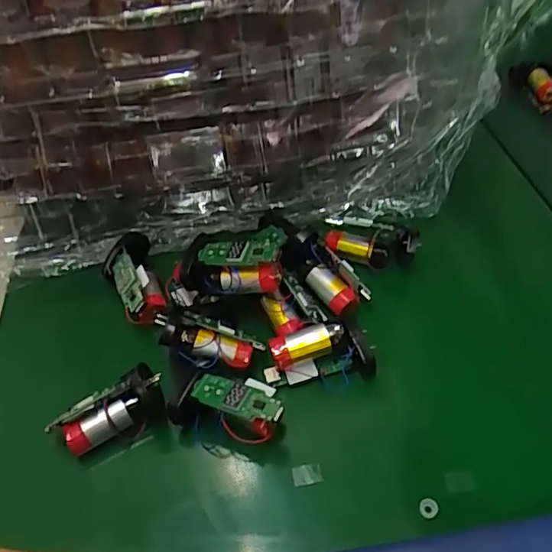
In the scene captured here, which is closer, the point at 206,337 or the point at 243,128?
the point at 206,337

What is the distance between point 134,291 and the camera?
289 millimetres

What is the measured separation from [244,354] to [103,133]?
0.136 meters

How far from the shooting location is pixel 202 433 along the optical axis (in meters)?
0.259

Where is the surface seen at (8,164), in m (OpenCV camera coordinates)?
(-0.144, -0.060, 0.297)

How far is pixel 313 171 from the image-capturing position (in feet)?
1.036

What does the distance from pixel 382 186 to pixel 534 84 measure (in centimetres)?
18.9

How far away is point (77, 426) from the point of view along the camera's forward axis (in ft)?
0.811

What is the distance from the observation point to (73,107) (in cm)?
26.8

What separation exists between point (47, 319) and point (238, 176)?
15.4 cm

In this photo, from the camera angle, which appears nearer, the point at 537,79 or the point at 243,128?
the point at 243,128

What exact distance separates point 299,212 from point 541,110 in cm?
22.6

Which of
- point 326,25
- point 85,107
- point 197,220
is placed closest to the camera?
point 326,25

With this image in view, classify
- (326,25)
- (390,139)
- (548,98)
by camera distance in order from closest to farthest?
(326,25)
(390,139)
(548,98)

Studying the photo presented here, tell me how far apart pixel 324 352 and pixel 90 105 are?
16.4 centimetres

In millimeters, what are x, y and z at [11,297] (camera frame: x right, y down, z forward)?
(-160, 13, 334)

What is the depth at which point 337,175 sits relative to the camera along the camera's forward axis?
0.322 m

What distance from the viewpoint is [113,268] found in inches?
12.22

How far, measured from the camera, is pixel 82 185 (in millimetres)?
321

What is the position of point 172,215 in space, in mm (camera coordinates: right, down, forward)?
(-64, -37, 339)

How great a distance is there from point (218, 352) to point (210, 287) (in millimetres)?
36

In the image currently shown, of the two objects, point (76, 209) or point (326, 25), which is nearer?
point (326, 25)

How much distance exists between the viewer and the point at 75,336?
369mm
